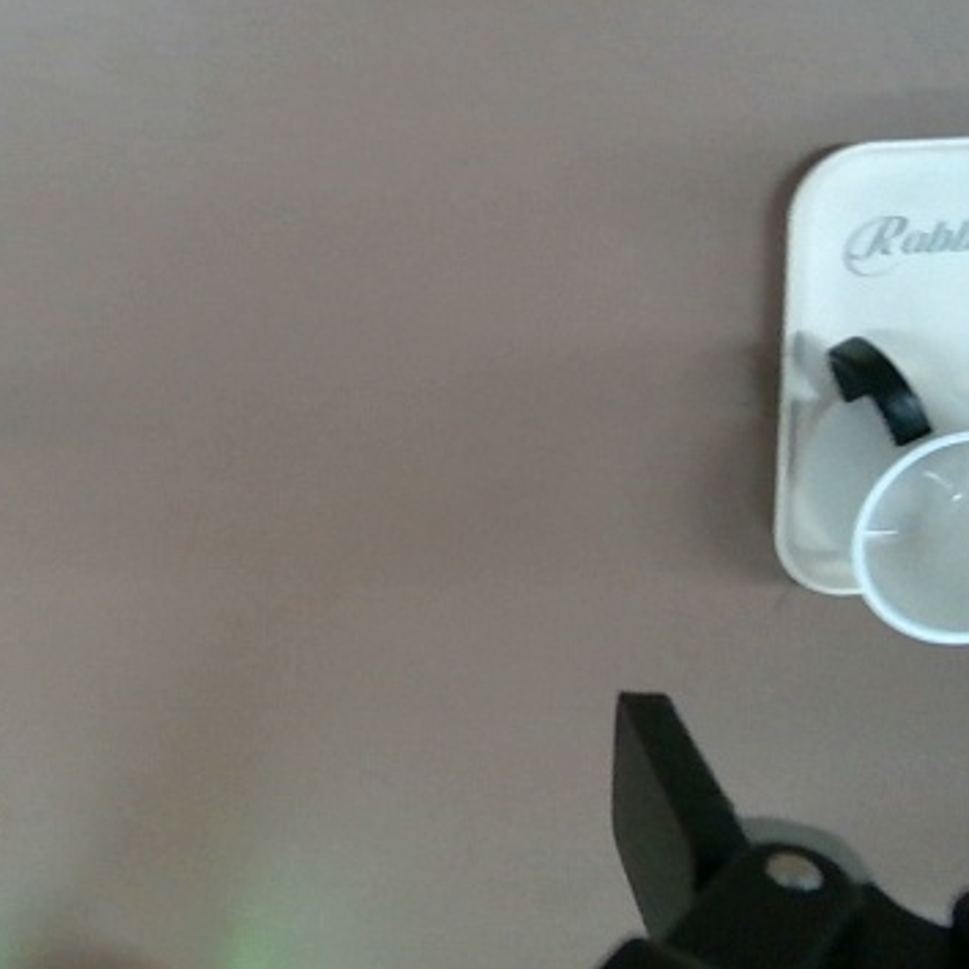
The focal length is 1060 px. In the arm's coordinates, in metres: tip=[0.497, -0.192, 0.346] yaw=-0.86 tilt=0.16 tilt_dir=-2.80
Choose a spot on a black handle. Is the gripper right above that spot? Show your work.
Black handle: at (860, 365)
Spot straight below the gripper: (388, 300)
Offset right in the picture ≈ 0.201 m
Offset up in the picture ≈ -0.019 m
Picture right, in the arm's axes = (cos(yaw), sin(yaw)) = (cos(-0.86), sin(-0.86)) = (0.652, -0.758)
Picture up, in the arm's axes = (-sin(yaw), cos(yaw)) = (0.758, 0.652)
Move = offset right · picture right + offset up · picture up = 0.201 · (0.652, -0.758) + (-0.019) · (0.758, 0.652) = (0.117, -0.165) m
New position = tip + move = (0.497, -0.192) + (0.117, -0.165) = (0.614, -0.357) m
Distance to move = √(0.117² + (-0.165)²) = 0.202 m
Lined up (within 0.02 m)? 0.202 ≥ 0.02, so no
